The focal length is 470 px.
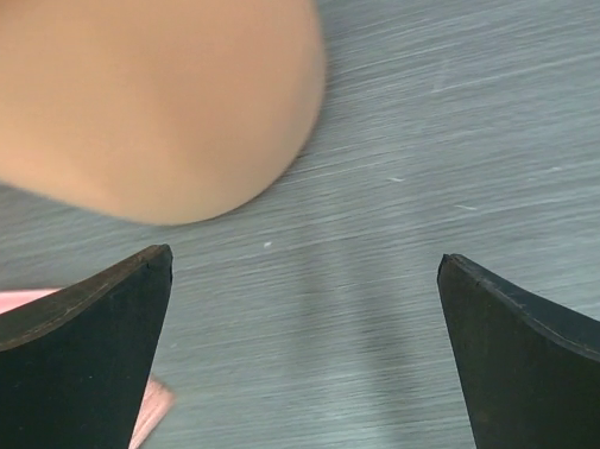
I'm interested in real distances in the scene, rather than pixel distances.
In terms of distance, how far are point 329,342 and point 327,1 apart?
24.9 cm

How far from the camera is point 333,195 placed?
31.0 cm

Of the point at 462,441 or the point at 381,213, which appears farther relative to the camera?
the point at 381,213

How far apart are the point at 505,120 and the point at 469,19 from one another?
3.18 inches

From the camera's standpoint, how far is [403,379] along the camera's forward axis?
0.274 meters

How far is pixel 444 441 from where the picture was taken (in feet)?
0.857

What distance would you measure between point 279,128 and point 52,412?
0.194 meters

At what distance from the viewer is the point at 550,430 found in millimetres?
82

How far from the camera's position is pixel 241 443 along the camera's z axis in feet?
0.940

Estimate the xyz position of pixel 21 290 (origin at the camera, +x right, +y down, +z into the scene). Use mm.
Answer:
(-205, 48, 348)

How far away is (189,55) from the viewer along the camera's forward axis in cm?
16.4

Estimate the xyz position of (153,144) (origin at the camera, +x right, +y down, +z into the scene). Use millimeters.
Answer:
(-61, -33, 193)

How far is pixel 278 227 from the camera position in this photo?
314 mm

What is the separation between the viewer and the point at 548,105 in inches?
11.43

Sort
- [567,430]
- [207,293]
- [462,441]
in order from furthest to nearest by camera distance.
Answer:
[207,293] > [462,441] > [567,430]

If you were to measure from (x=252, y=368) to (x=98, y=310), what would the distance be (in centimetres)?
20.7

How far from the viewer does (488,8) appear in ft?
1.033

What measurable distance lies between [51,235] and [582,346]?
0.364 m

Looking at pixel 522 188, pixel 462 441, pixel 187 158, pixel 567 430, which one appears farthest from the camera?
pixel 522 188

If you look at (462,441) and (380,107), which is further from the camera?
(380,107)

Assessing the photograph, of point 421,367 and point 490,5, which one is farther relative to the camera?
point 490,5

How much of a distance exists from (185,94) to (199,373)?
0.632 feet

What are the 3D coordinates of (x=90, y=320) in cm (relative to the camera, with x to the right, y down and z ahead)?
(-4.4, 2.0, 9.9)
